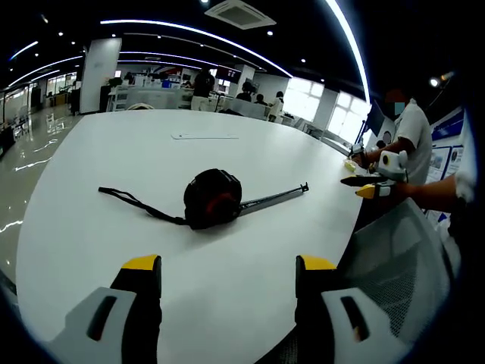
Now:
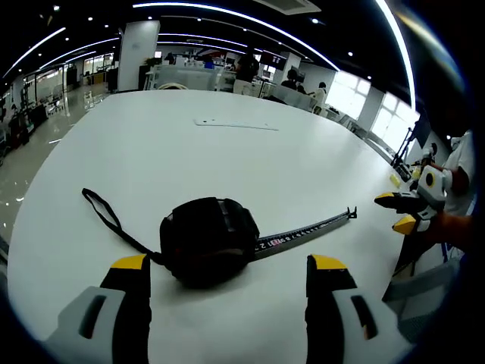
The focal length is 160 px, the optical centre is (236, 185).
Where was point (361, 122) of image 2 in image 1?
[317, 123]
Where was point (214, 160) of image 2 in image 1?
[196, 162]
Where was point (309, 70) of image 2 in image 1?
[263, 80]
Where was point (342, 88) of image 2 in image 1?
[296, 93]
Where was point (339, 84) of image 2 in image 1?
[292, 90]
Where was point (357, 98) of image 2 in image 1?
[311, 101]
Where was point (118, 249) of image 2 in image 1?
[144, 222]
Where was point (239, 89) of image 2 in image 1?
[196, 105]
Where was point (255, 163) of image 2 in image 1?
[225, 162]
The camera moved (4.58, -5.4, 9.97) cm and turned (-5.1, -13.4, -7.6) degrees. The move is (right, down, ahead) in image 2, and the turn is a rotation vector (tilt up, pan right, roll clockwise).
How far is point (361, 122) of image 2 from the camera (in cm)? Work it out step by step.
Match in image 1: (317, 123)
Lens distortion: too large to triangulate
Depth by eye ≈ 386.9 cm
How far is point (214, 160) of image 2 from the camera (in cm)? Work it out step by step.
Match in image 1: (196, 162)
Lens distortion: small
Corrected for the turn = (196, 162) rotated by (5.1, 13.4, 7.6) degrees = (238, 145)
Shift in x = 238 − 214 = 24 px
Pixels from centre = 238 − 236 = 2 px
Depth = (focal length × move right − pixels from centre × move ahead) / shift = (160 × 4.58 − 2 × 9.97) / 24 = (732.8 − 19.94) / 24 = 712.86 / 24 = 29.7 cm
